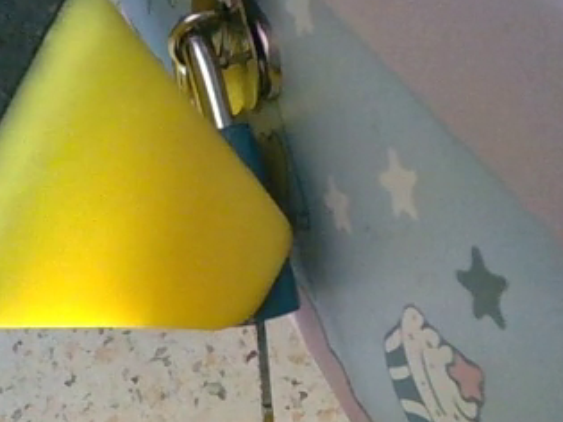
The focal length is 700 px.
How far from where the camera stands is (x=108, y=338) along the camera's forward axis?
0.634ft

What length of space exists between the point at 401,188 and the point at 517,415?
23 millimetres

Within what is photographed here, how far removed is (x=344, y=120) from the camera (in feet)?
0.244

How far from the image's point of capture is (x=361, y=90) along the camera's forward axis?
0.069 meters

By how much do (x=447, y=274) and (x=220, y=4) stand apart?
0.052 m

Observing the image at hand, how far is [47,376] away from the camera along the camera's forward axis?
0.194 meters

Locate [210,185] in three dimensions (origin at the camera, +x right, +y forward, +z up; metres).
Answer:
(-0.008, 0.074, 0.003)

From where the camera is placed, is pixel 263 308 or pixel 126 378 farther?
pixel 126 378

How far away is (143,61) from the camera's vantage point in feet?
0.216

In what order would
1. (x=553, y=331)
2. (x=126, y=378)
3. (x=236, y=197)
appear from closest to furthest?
1. (x=553, y=331)
2. (x=236, y=197)
3. (x=126, y=378)

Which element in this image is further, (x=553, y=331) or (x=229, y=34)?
(x=229, y=34)

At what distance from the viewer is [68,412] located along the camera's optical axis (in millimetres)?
185

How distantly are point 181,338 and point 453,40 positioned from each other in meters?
0.146

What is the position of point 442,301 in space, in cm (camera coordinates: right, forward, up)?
(1.5, 6.6, -0.8)

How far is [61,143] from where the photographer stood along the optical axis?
6.3 centimetres

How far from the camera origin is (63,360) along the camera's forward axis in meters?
0.195

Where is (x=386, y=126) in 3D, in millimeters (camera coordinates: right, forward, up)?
(10, 66, 8)

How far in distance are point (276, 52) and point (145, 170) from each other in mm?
26

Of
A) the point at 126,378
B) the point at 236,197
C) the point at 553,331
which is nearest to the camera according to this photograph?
the point at 553,331

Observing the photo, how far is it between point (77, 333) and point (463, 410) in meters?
0.151

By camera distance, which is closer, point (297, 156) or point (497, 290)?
point (497, 290)

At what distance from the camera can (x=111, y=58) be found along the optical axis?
64 millimetres
